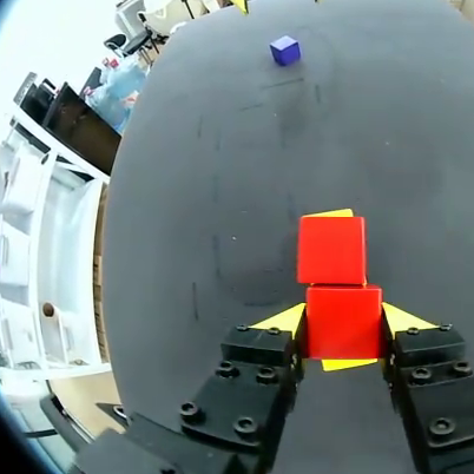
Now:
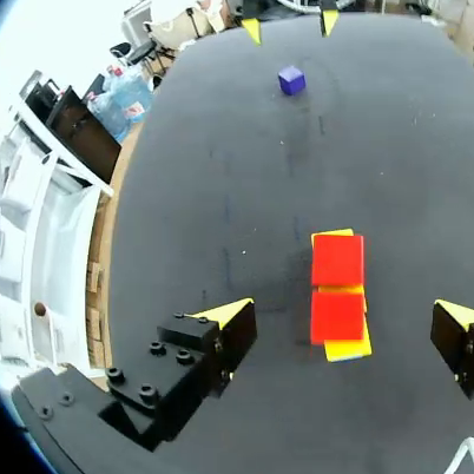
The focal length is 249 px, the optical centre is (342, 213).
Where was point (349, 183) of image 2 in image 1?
[349, 156]
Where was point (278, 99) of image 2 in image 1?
[271, 70]
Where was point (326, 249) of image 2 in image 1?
[317, 234]
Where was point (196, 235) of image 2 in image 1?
[184, 220]
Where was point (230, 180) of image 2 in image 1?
[219, 159]
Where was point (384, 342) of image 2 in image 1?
hidden
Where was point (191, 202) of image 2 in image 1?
[179, 185]
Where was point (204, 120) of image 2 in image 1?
[193, 98]
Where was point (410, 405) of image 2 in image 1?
hidden
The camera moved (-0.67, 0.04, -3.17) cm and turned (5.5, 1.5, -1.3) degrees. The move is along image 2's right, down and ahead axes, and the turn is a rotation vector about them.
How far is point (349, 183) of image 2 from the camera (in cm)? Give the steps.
In image 1: (349, 156)
Lens distortion: small
With the camera's turn undone = (349, 156) rotated by (-5.5, -1.5, 1.3) degrees = (343, 181)
Shift in x = 343 - 349 = -6 px, too small to triangulate
Depth by eye ≈ 30.0 cm
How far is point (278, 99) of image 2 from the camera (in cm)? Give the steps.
In image 1: (271, 70)
Lens distortion: too large to triangulate
Depth by eye ≈ 35.4 cm
